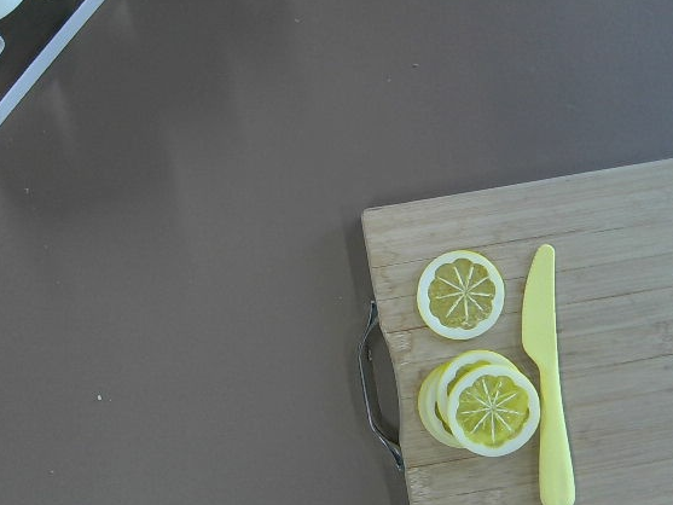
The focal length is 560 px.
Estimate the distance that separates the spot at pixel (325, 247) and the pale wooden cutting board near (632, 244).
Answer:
The pale wooden cutting board near (632, 244) lies at a distance from the spot at pixel (325, 247) of about 207 mm.
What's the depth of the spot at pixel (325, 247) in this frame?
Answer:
The distance between the lens and the spot at pixel (325, 247) is 392 mm.
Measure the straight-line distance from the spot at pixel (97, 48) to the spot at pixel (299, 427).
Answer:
The direct distance between the spot at pixel (97, 48) and the spot at pixel (299, 427) works out to 302 mm.
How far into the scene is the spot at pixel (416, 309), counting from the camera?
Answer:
In this image, the depth of the spot at pixel (416, 309) is roughly 372 mm.
